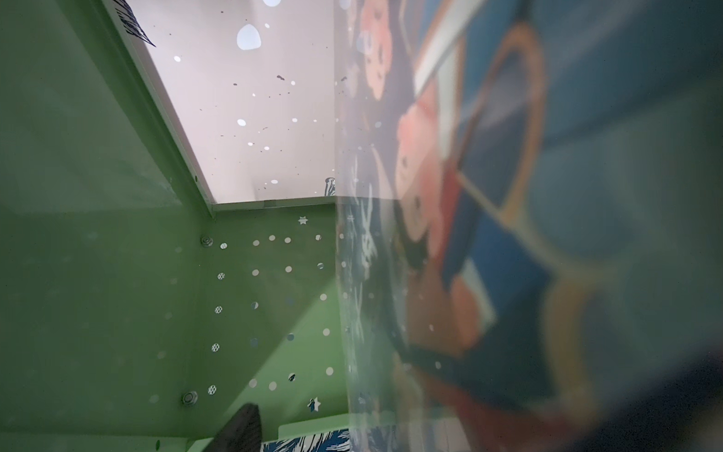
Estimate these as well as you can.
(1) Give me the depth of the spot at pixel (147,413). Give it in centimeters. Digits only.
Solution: 18.5
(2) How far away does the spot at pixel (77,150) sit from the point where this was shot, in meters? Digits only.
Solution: 0.155
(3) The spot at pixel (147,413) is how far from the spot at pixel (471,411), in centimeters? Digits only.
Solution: 19.9
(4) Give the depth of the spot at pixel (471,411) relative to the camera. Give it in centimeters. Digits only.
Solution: 8.1
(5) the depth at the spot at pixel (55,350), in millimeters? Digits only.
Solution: 127
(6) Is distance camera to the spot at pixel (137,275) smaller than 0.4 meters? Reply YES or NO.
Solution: YES
